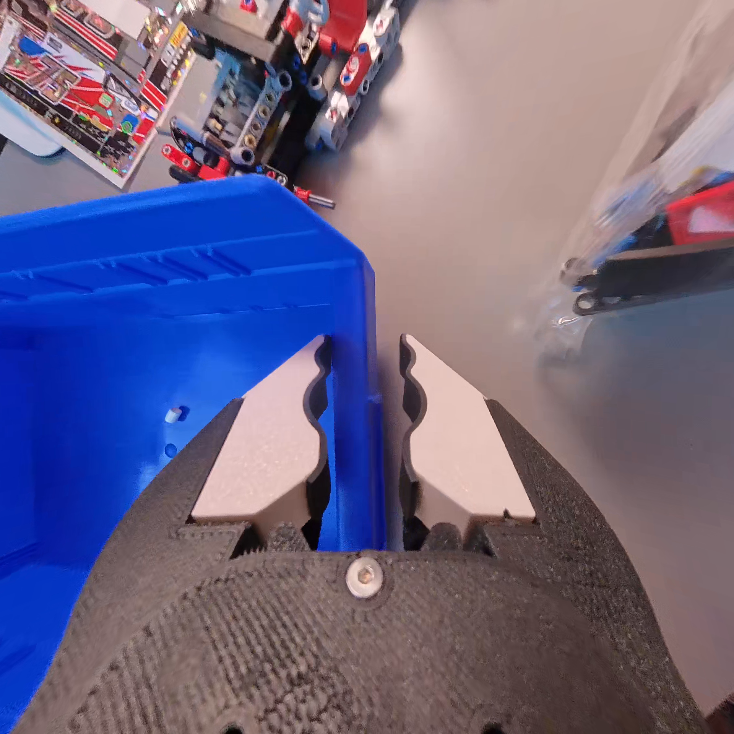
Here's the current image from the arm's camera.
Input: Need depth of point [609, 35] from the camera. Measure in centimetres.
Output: about 15.4 cm
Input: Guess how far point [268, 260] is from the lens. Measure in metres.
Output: about 0.131 m
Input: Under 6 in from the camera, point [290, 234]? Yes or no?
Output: yes
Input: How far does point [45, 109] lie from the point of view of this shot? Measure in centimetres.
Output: about 22.8 cm
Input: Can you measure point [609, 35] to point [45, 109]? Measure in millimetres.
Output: about 367 mm
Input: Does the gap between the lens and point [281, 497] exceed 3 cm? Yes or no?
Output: yes
